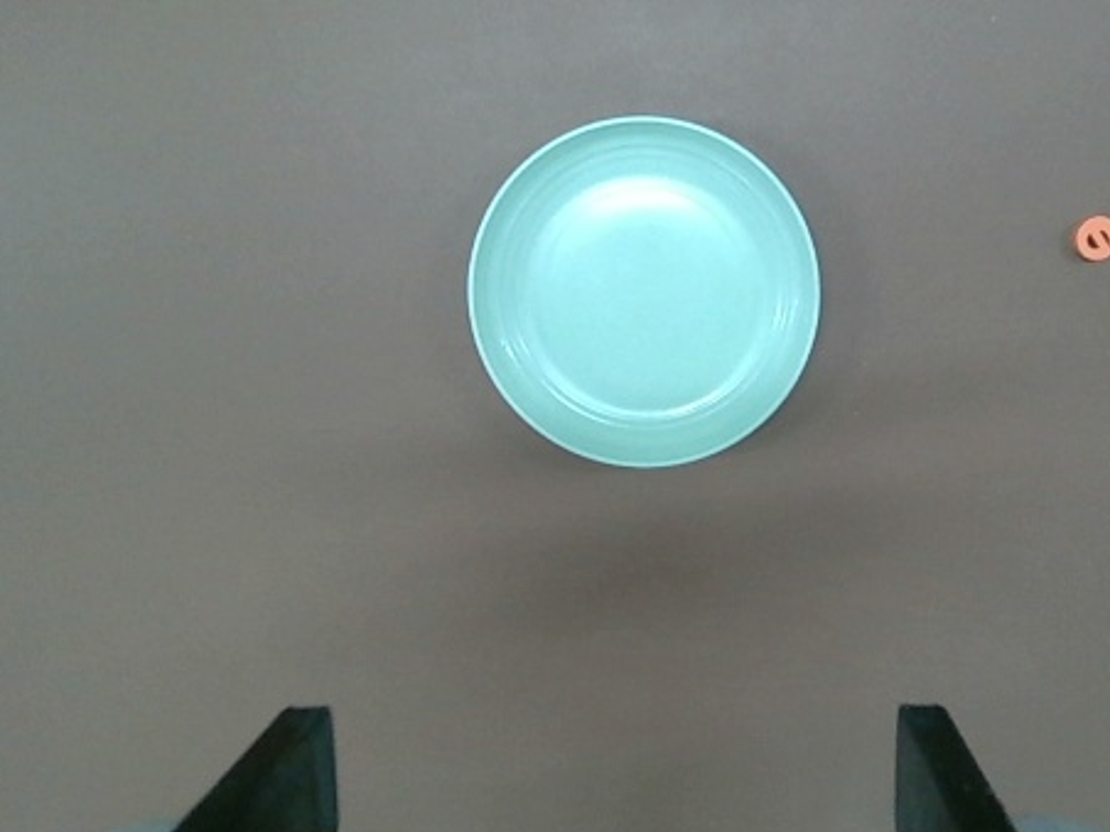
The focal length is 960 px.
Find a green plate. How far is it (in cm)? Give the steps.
Location: (647, 263)
Endpoints: (470, 292), (818, 292)
Span in pixels = 818 − 470 = 348 px
Physical span ≈ 19.6 cm
Depth = focal length × physical span ÷ span in pixels = 960 × 19.6 ÷ 348 = 54.1 cm
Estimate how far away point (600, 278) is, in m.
0.549
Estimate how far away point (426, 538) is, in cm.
57.8
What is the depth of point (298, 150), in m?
0.542
